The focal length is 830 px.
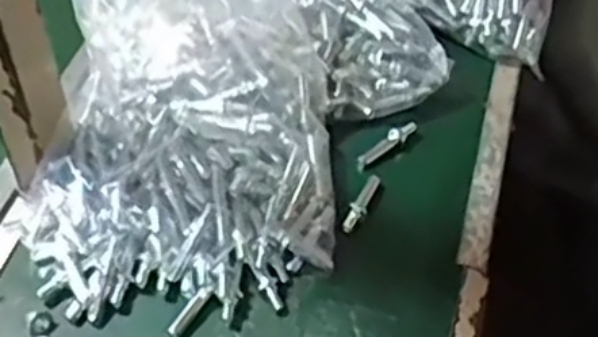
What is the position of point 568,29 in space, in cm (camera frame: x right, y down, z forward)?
(31.6, -16.3, 95.2)

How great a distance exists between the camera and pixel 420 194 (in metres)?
0.563

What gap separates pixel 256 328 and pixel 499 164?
0.682ft

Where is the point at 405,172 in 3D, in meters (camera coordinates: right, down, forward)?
(0.074, 0.003, 0.573)

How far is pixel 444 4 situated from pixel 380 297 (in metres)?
0.246

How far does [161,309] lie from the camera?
0.499 m

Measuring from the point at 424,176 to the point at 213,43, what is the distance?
0.173m

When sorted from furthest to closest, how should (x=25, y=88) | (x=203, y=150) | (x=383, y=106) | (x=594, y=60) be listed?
(x=594, y=60) > (x=383, y=106) > (x=203, y=150) > (x=25, y=88)

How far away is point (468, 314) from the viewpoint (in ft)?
1.631

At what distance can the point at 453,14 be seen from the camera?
63.0 centimetres

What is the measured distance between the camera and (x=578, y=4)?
93.7 centimetres

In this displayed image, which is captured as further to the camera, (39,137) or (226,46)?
(226,46)

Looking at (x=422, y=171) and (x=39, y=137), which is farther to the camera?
(x=422, y=171)

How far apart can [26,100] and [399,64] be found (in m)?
0.256

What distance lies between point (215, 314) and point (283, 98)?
0.155 meters

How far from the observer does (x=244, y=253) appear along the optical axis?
50.4cm

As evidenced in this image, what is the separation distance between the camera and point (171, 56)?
58.0 centimetres

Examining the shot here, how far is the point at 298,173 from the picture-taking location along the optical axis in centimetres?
52.6

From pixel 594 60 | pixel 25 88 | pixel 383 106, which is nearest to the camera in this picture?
pixel 25 88

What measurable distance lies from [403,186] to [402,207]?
0.062 feet

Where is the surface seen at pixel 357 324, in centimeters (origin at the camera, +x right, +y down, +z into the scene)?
(3.5, 9.3, 49.7)

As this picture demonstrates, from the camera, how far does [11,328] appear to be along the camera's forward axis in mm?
484

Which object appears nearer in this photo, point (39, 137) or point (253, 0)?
point (39, 137)
